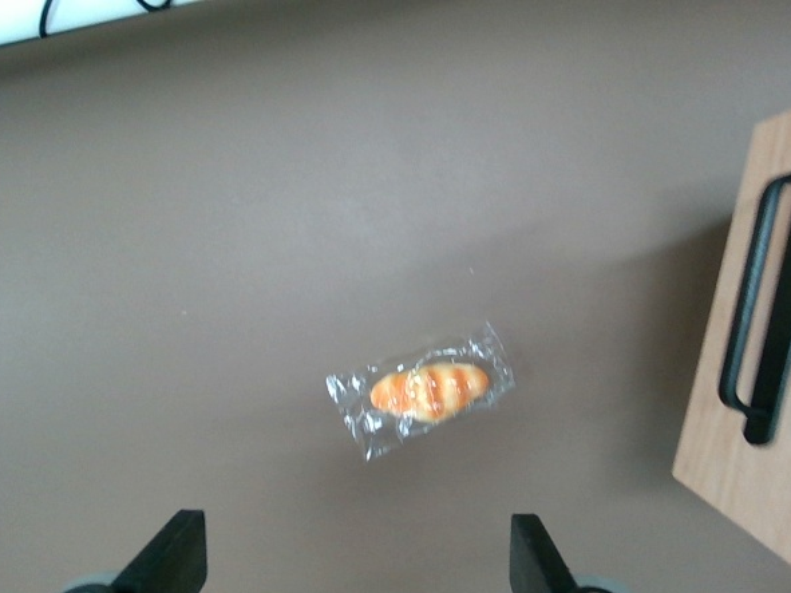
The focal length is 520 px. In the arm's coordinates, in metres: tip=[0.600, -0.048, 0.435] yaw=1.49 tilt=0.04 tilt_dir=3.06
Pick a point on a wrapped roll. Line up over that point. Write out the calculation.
Wrapped roll: pixel (422, 388)
Going straight down, the gripper lands at: (380, 328)
Offset right in the picture ≈ 0.044 m
Offset up in the picture ≈ -0.059 m
Picture right, in the arm's axes = (cos(yaw), sin(yaw)) = (cos(1.49), sin(1.49)) = (0.081, 0.997)
Picture up, in the arm's axes = (-sin(yaw), cos(yaw)) = (-0.997, 0.081)
Move = offset right × picture right + offset up × picture up = 0.044 × (0.081, 0.997) + (-0.059) × (-0.997, 0.081) = (0.062, 0.039) m
Target = tip + move = (0.600, -0.048) + (0.062, 0.039) = (0.662, -0.009) m
Distance to move = √(0.062² + 0.039²) = 0.073 m
Lined up already (within 0.02 m)? 0.073 ≥ 0.02, so no
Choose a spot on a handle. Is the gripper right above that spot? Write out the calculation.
Handle: pixel (748, 297)
Going straight down, the gripper lands at: (380, 328)
Offset right in the picture ≈ 0.266 m
Offset up in the picture ≈ 0.047 m
Picture right, in the arm's axes = (cos(yaw), sin(yaw)) = (cos(1.49), sin(1.49)) = (0.081, 0.997)
Picture up, in the arm's axes = (-sin(yaw), cos(yaw)) = (-0.997, 0.081)
Move = offset right × picture right + offset up × picture up = 0.266 × (0.081, 0.997) + 0.047 × (-0.997, 0.081) = (-0.025, 0.269) m
Target = tip + move = (0.600, -0.048) + (-0.025, 0.269) = (0.575, 0.221) m
Distance to move = √((-0.025)² + 0.269²) = 0.270 m
Lined up (within 0.02 m)? 0.270 ≥ 0.02, so no
